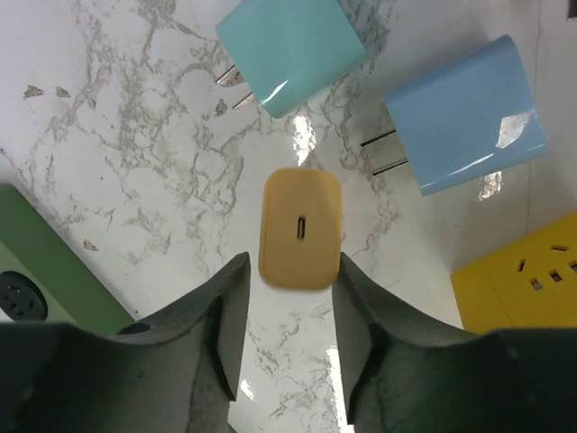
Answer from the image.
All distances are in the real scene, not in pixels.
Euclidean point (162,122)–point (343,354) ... 14 centimetres
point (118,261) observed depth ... 22 centimetres
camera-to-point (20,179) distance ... 22 centimetres
